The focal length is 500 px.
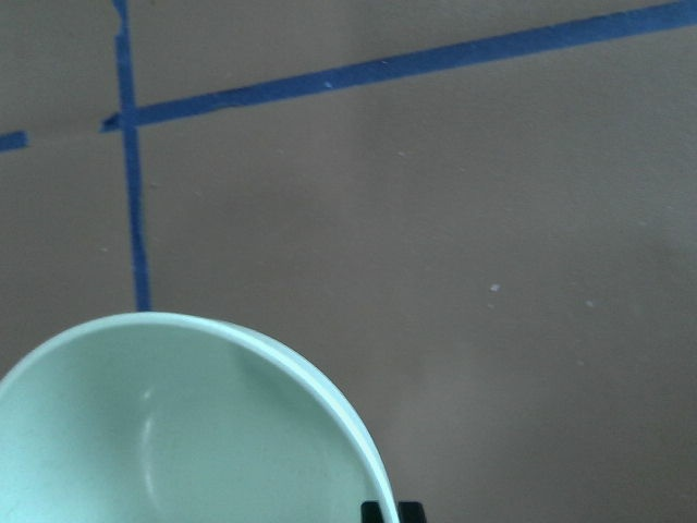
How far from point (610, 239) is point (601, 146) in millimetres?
37

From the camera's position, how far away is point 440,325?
0.22 metres

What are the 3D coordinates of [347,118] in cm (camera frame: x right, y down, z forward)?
(-0.1, -6.5, 23.2)

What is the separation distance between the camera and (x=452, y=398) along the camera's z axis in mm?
219

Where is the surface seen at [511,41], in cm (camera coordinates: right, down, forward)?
(6.8, -9.2, 21.1)

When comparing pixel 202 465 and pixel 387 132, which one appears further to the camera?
pixel 387 132

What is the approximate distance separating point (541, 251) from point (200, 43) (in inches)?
7.60

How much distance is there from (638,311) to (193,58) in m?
0.24

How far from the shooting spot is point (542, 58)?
208 millimetres

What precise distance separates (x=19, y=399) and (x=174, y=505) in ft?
0.23

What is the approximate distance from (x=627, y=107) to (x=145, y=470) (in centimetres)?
23.7

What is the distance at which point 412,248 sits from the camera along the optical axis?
0.23 m

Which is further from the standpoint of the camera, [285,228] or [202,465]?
[285,228]

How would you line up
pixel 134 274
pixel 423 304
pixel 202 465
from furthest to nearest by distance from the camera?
pixel 134 274
pixel 423 304
pixel 202 465

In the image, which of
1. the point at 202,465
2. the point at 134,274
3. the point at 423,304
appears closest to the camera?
the point at 202,465

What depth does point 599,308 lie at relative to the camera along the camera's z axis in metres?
0.20

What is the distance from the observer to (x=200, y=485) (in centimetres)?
19.4

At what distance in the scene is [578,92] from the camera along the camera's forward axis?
0.20 meters

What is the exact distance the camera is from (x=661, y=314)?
0.20 meters

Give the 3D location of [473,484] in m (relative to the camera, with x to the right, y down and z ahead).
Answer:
(0.053, 0.097, 0.217)

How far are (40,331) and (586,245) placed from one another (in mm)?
290

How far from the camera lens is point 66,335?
176mm

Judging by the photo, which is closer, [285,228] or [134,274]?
[285,228]
